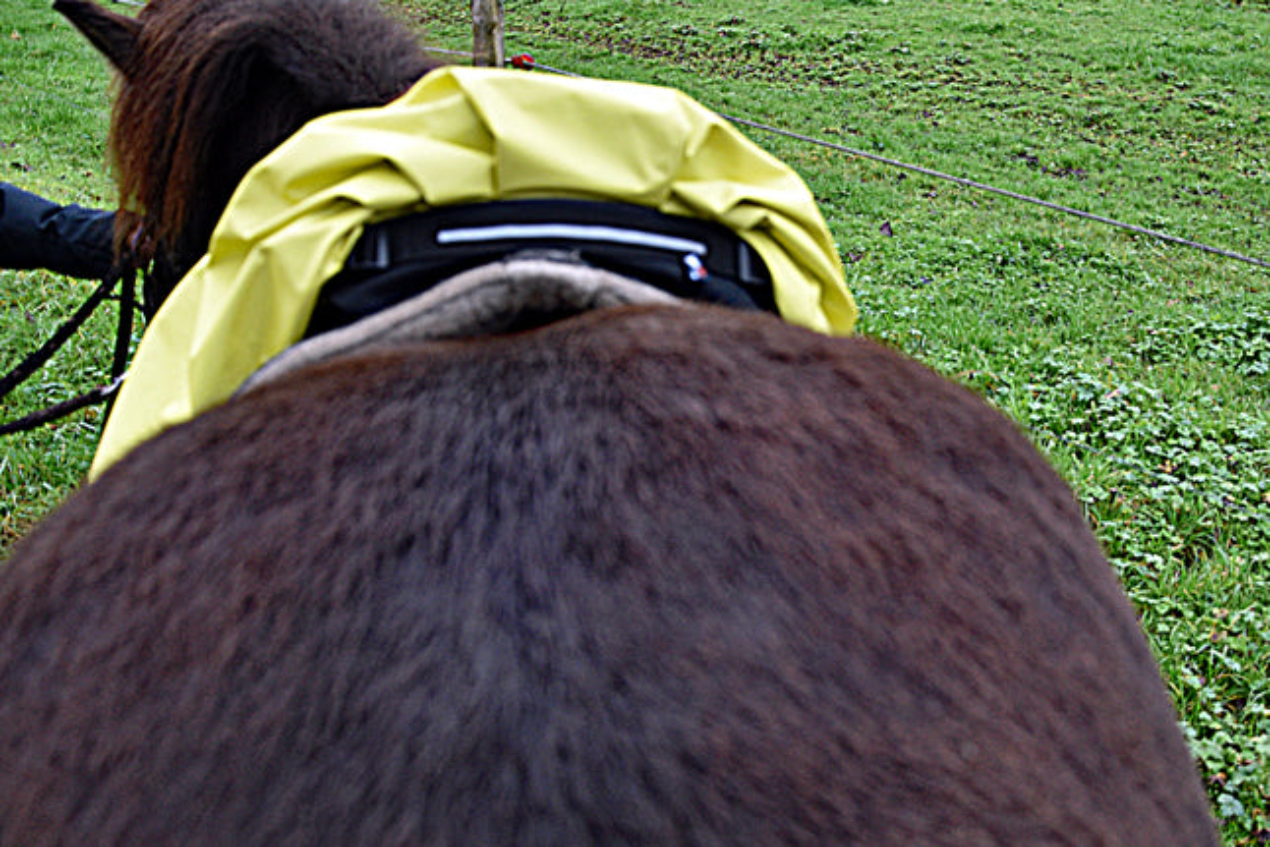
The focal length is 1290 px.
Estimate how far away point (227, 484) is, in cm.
80.0
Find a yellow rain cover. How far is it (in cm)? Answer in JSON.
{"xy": [439, 173], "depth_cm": 98.5}
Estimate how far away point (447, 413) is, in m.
0.80
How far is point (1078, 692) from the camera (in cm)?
80.3
